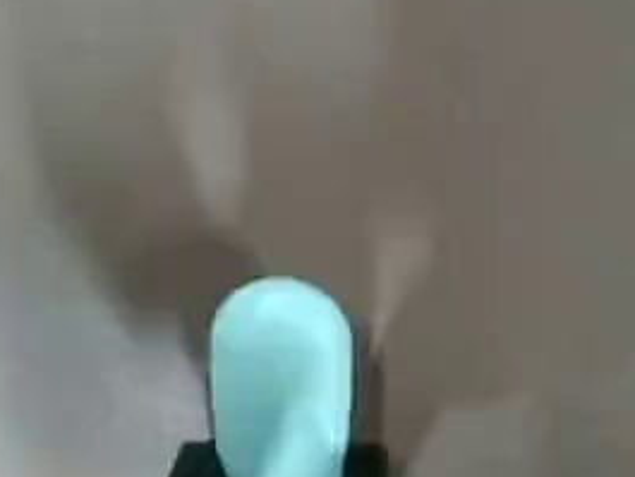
- Straight-line distance, the spot at pixel (597,432) to the spot at pixel (339,387)?
Options: 8.1 cm | 5.0 cm
- 5.0 cm
- How long would a straight line from the spot at pixel (511,346) to the spoon at pixel (281,408) be?
Options: 4.1 cm | 8.7 cm | 2.0 cm | 18.4 cm
- 4.1 cm
- What's the 3D distance the spot at pixel (101,296) to the spot at pixel (1,269)?
- 1.8 cm
- camera to the spoon at pixel (281,408) distance pls
Options: 8.5 cm | 14.3 cm
- 14.3 cm
- Determine whether the spot at pixel (1,269) is located at a distance greater than 40 cm from the camera.
Options: No | Yes
- No
- How far away from the viewer does the spot at pixel (597,432) sit?
Options: 3.1 cm | 5.4 cm | 16.2 cm | 9.4 cm
- 16.2 cm
